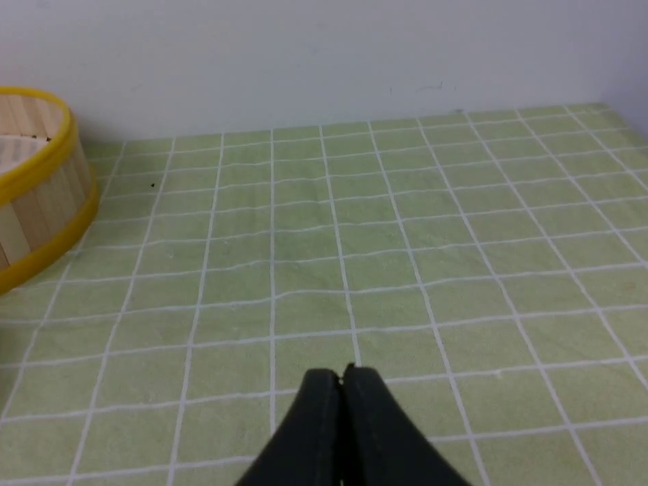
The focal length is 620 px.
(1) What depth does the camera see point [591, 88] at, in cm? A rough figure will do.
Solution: 60
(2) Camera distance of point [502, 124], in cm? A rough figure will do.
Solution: 57
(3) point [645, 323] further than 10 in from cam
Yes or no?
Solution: Yes
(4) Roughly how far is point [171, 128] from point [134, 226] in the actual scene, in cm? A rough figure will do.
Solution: 17
